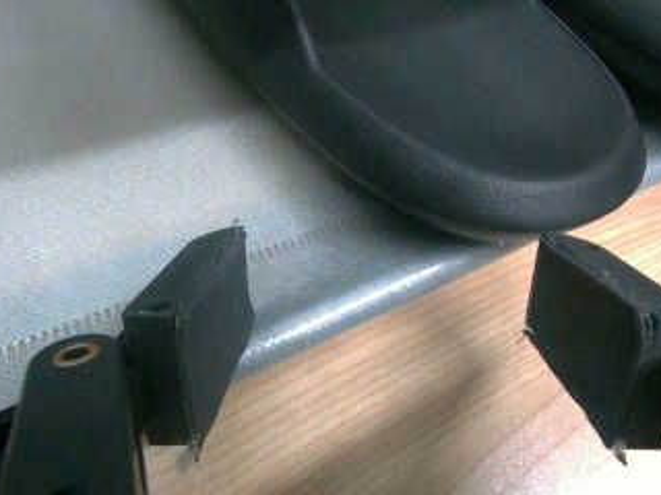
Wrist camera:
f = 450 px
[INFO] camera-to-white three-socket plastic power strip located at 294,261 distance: Can't see any white three-socket plastic power strip.
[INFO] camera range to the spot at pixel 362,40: 12.3 centimetres.
